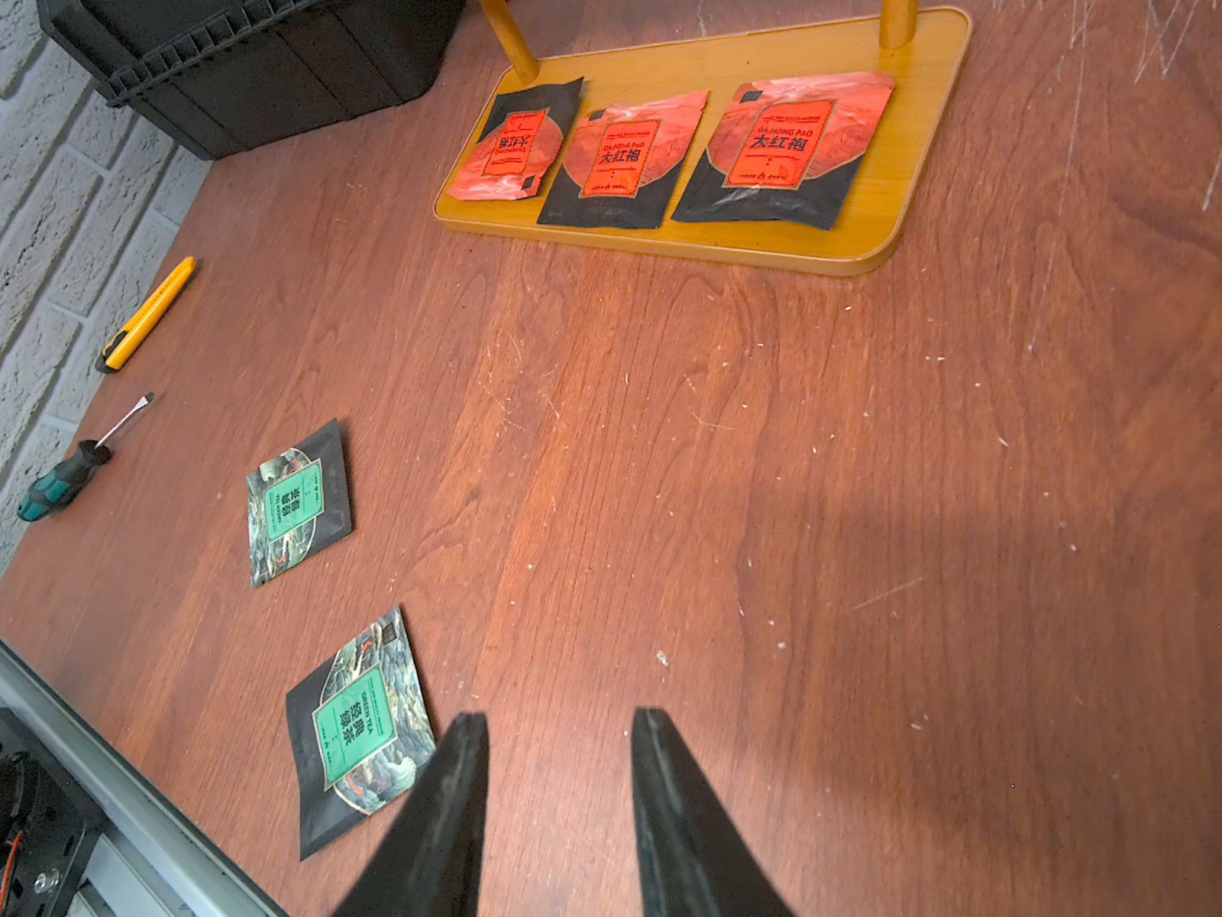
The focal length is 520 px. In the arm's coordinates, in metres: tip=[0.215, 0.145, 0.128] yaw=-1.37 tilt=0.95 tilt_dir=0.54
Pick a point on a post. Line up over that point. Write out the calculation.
Post: pixel (518, 49)
Spot straight below the gripper: (701, 718)
Error right in the picture ≈ -0.081 m
Error up in the picture ≈ 0.390 m
Picture right, in the arm's axes = (cos(yaw), sin(yaw)) = (cos(-1.37), sin(-1.37)) = (0.199, -0.980)
Picture up, in the arm's axes = (-sin(yaw), cos(yaw)) = (0.980, 0.199)
Move = error right * picture right + error up * picture up = -0.081 * (0.199, -0.980) + 0.390 * (0.980, 0.199) = (0.366, 0.157) m
Target = tip + move = (0.215, 0.145) + (0.366, 0.157) = (0.581, 0.302) m
Length of the move = sqrt(0.366^2 + 0.157^2) = 0.398 m
Lined up to begin with (within 0.02 m)? 0.398 >= 0.02, so no
